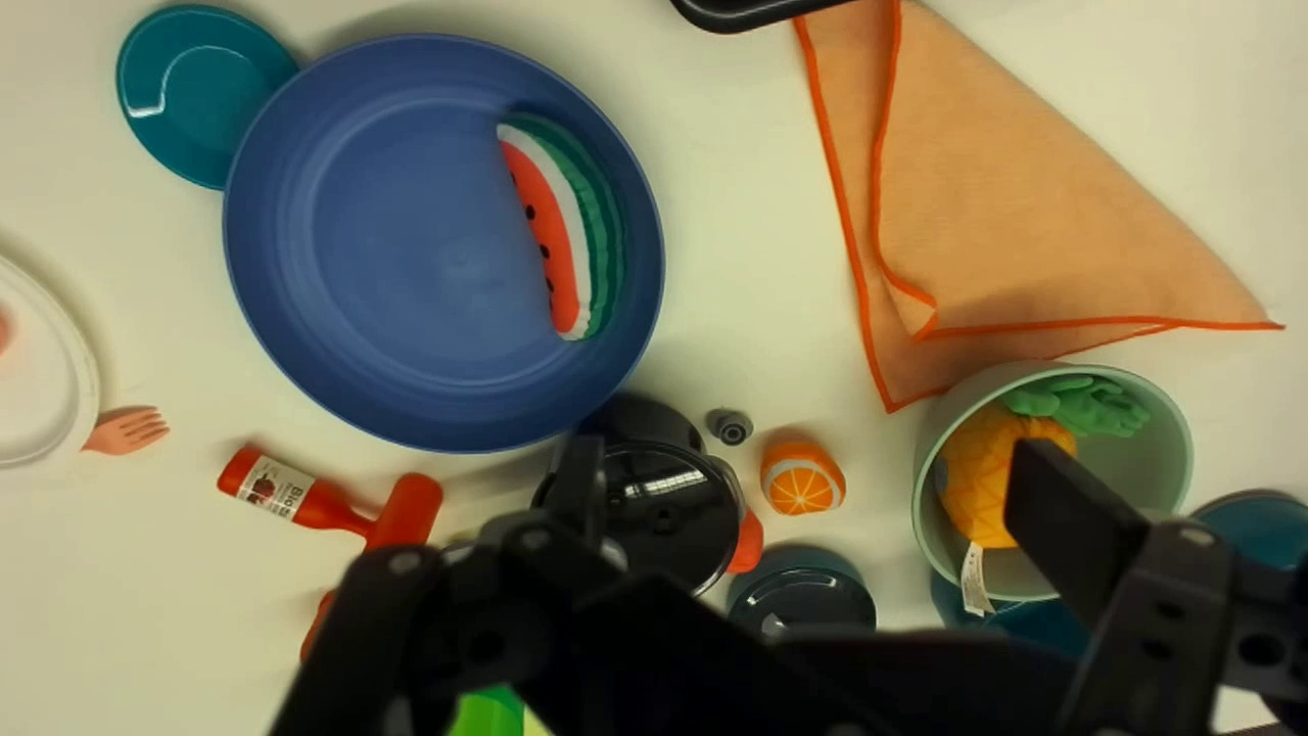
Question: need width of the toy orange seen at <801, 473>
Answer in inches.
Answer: Approx. 2.2 in.

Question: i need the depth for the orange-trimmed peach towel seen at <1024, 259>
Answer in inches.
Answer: Approx. 19.0 in.

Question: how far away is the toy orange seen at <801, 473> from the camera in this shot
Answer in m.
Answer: Approx. 0.506 m.

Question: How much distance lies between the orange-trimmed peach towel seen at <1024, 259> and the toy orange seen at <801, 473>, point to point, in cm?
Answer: Approx. 19.9 cm.

